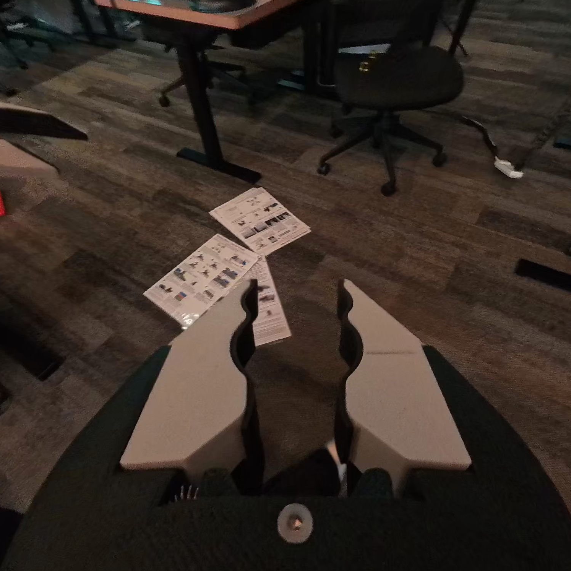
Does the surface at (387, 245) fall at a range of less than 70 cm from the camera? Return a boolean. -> false
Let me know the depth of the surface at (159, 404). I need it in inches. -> 2.9 in
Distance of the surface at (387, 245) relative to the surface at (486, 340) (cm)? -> 55.3 cm
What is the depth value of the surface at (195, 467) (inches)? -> 2.4 in
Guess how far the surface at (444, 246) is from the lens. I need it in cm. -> 133.8 cm
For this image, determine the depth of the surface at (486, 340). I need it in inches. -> 41.4 in
